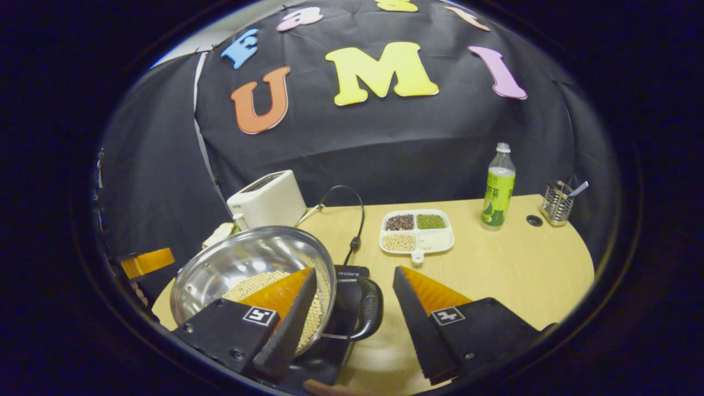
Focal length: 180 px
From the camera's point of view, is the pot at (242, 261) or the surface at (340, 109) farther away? The surface at (340, 109).
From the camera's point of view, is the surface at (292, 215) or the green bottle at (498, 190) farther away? The surface at (292, 215).
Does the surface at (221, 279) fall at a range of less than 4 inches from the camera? Nope.
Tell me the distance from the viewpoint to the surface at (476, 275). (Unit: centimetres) 22.6 centimetres.
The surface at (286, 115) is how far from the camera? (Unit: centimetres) 55.9 centimetres.
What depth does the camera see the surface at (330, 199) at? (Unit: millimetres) 684 millimetres.
